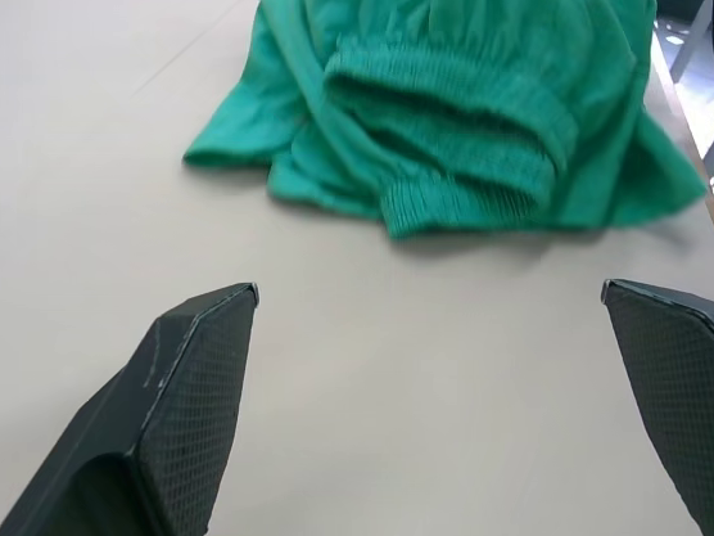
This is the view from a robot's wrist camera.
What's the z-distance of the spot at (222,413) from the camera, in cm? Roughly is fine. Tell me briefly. I'd say 8 centimetres.
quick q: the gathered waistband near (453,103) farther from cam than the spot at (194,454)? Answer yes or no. Yes.
